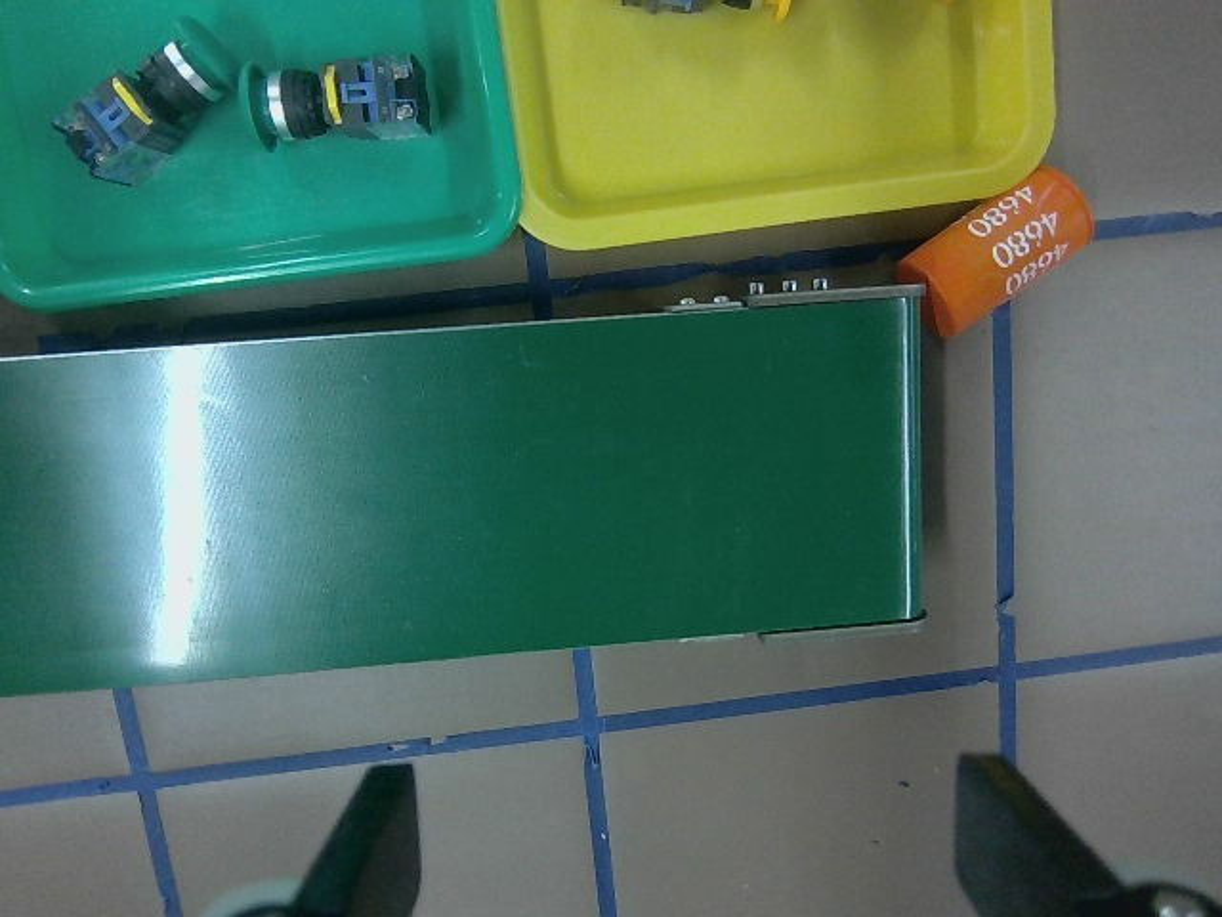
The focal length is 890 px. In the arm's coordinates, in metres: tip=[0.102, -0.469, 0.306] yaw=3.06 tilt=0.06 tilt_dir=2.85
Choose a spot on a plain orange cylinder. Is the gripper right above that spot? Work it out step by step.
Plain orange cylinder: at (1033, 228)
Where the gripper would land: (614, 523)
Gap right in the picture ≈ 0.202 m
Gap up in the picture ≈ 0.130 m
Picture right, in the arm's axes = (cos(yaw), sin(yaw)) = (cos(3.06), sin(3.06)) = (-0.997, 0.082)
Picture up, in the arm's axes = (-sin(yaw), cos(yaw)) = (-0.082, -0.997)
Move = gap right × picture right + gap up × picture up = 0.202 × (-0.997, 0.082) + 0.130 × (-0.082, -0.997) = (-0.212, -0.113) m
New position = tip + move = (0.102, -0.469) + (-0.212, -0.113) = (-0.110, -0.582) m
Distance to move = √((-0.212)² + (-0.113)²) = 0.240 m
Lined up (within 0.02 m)? 0.240 ≥ 0.02, so no
